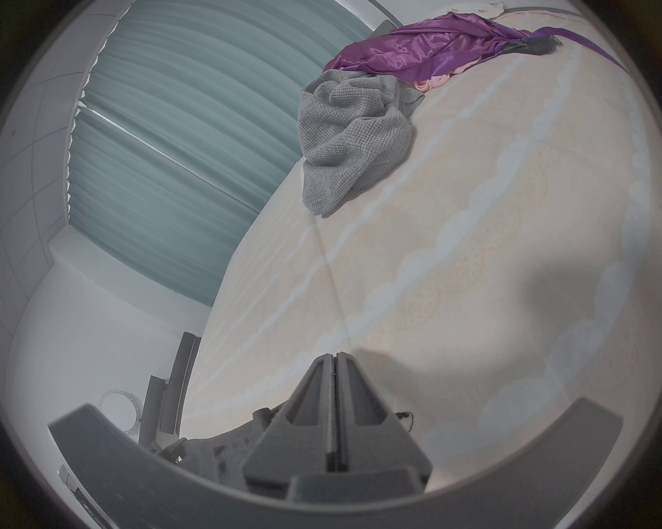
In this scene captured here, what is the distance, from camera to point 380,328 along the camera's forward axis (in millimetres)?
94

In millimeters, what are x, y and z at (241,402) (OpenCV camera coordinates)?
(-111, 170, 173)

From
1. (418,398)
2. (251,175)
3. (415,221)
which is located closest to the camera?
(418,398)

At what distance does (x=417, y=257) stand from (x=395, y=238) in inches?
0.98

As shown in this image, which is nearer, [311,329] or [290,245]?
[311,329]

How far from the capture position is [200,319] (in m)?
2.130

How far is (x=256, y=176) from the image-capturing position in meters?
1.249

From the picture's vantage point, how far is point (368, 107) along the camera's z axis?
5.51 inches

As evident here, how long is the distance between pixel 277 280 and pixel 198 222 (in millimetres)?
1691

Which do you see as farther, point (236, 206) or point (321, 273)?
point (236, 206)

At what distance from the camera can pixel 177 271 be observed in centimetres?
174.9

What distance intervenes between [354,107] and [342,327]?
21.2 cm

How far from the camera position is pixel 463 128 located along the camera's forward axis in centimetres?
10.3

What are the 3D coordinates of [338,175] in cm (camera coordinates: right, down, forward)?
(0.8, -8.8, 16.6)

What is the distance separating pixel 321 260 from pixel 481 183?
145 millimetres

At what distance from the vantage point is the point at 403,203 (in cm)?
12.4

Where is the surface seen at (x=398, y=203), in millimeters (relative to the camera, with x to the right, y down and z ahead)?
(52, -47, 128)

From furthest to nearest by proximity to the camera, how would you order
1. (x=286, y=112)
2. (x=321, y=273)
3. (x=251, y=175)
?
(x=251, y=175)
(x=286, y=112)
(x=321, y=273)

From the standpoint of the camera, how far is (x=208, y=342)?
521mm

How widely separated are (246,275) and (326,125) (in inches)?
15.66

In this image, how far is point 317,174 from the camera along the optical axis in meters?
0.195

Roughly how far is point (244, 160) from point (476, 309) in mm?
1536

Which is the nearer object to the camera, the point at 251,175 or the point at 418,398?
the point at 418,398
